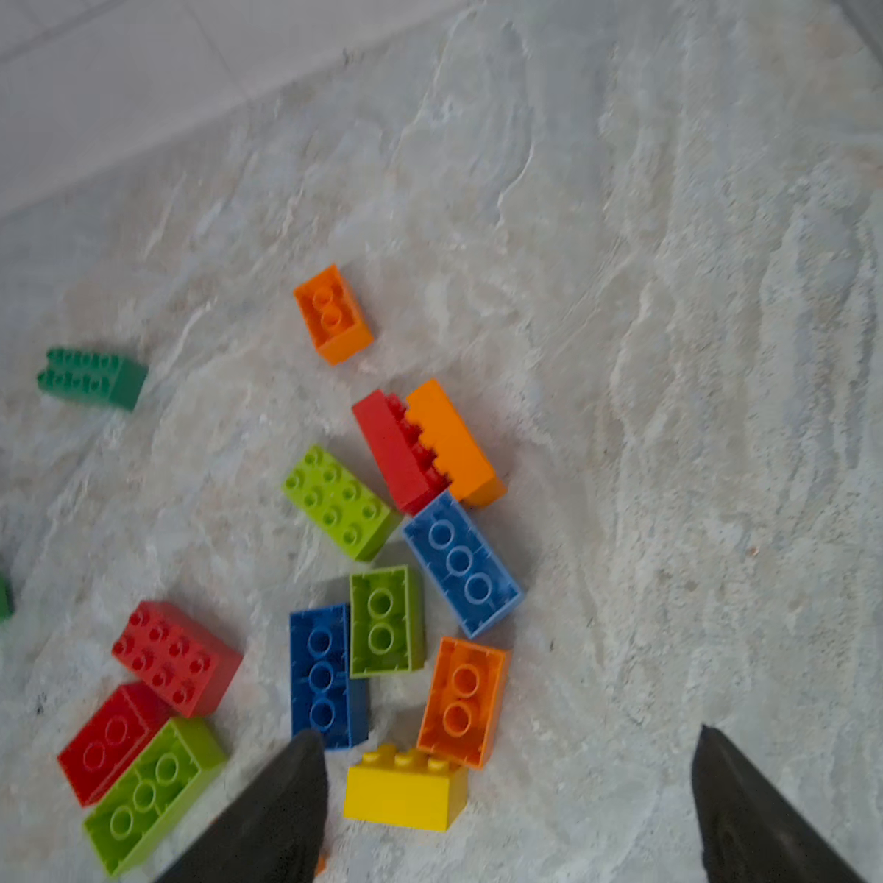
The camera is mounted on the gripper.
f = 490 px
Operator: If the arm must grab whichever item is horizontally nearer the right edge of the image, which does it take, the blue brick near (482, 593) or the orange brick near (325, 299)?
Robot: the blue brick
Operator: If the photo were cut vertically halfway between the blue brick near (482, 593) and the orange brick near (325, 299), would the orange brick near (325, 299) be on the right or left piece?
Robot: left
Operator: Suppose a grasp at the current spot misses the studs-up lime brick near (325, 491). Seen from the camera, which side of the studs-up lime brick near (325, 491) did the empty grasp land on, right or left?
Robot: right
